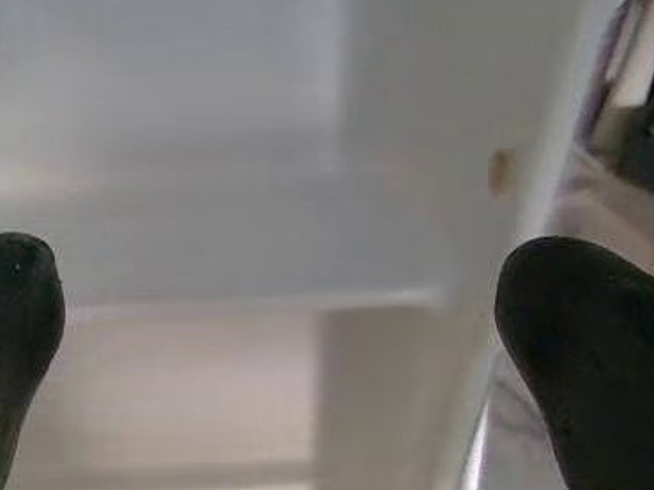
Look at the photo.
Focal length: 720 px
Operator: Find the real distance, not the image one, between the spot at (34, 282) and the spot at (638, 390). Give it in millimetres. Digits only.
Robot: 69
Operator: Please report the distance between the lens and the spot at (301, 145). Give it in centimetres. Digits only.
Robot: 30.5
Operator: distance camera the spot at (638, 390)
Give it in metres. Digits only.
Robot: 0.077
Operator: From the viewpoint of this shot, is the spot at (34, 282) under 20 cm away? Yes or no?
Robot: Yes
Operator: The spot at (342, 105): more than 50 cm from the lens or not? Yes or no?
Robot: No
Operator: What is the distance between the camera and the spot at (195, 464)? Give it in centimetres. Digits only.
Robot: 45.9
